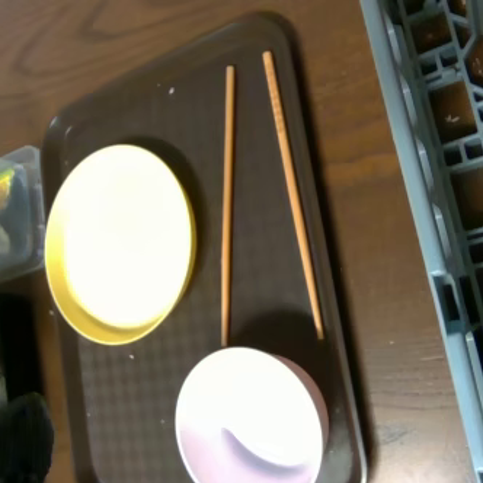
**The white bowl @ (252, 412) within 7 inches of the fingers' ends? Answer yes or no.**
no

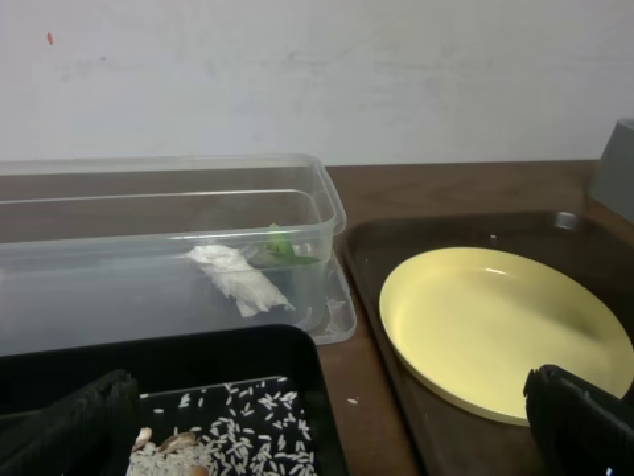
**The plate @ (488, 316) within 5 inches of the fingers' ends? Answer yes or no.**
no

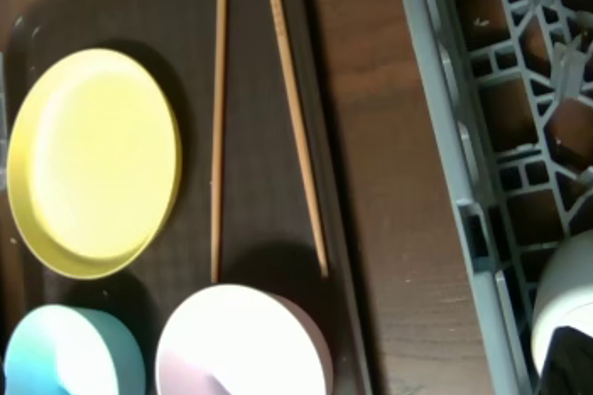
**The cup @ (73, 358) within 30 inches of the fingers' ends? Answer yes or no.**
yes

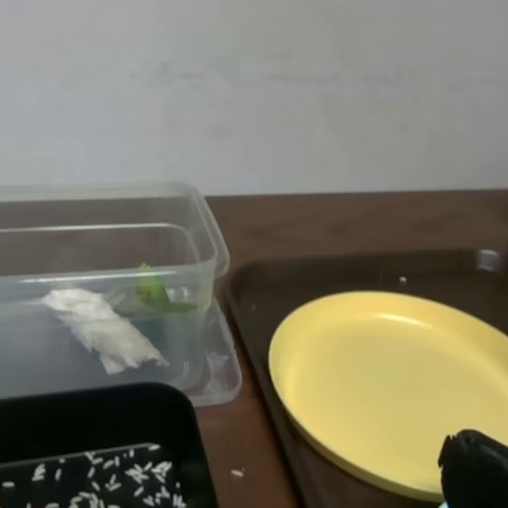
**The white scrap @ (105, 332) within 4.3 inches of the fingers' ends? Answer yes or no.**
no

